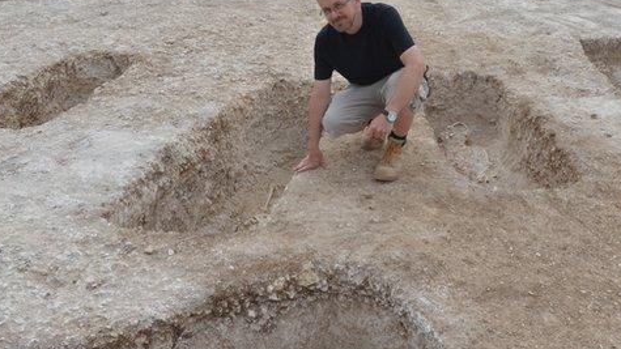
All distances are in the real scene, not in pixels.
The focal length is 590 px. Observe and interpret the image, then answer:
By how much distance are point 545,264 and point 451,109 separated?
3508 mm

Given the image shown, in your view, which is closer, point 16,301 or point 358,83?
point 16,301

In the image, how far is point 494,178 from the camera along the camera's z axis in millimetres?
6625

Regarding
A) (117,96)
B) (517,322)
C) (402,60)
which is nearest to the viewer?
(517,322)

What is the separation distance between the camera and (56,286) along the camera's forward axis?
165 inches

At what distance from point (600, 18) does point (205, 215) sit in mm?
7274

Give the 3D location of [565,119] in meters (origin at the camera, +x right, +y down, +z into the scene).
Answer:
(2.76, -0.59, 6.33)

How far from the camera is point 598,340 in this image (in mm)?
3748

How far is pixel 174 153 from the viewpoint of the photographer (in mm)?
5733

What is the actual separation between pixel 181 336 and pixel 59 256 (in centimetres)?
114

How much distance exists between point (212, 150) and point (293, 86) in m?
1.50

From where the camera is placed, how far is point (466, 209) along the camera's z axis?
199 inches

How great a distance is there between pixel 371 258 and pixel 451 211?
3.22 ft

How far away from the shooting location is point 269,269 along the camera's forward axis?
4.42 m

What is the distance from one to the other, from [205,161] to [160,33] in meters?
3.09

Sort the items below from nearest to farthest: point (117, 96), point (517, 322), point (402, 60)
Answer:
point (517, 322)
point (402, 60)
point (117, 96)

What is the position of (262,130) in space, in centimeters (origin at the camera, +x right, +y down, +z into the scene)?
(-56, -51, 691)

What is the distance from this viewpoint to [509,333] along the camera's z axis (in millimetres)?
3795

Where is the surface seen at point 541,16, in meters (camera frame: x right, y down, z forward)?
(3.72, -2.54, 9.47)

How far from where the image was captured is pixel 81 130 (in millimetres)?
6038

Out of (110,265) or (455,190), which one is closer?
(110,265)

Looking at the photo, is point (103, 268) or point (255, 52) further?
point (255, 52)

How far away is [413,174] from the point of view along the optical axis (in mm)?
5606
